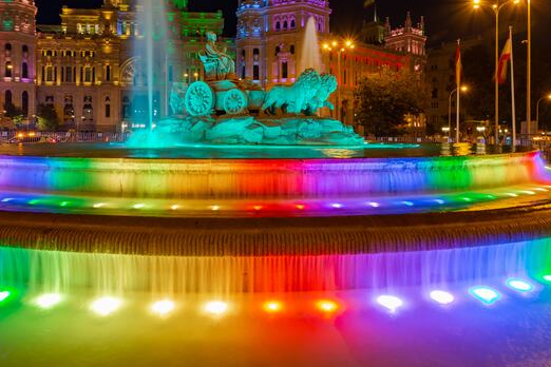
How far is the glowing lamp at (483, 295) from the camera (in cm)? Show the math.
Endpoints: (473, 287), (495, 301)
Actual size: about 32.6 cm
Apparent size = sqrt((495 - 473)^2 + (301 - 287)^2) = 26 px
Focal length: about 470 px
Distance from the camera = focal length * actual size / apparent size = 470 * 32.6 / 26 = 589.3 cm
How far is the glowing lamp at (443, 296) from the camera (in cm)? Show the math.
Endpoints: (429, 294), (453, 299)
Actual size: about 31.3 cm
Apparent size = sqrt((453 - 429)^2 + (299 - 294)^2) = 25 px
Distance from the camera = focal length * actual size / apparent size = 470 * 31.3 / 25 = 588.4 cm
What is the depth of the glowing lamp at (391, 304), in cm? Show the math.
Endpoints: (378, 295), (400, 308)
Actual size: about 30.5 cm
Apparent size = sqrt((400 - 378)^2 + (308 - 295)^2) = 26 px
Distance from the camera = focal length * actual size / apparent size = 470 * 30.5 / 26 = 551.3 cm
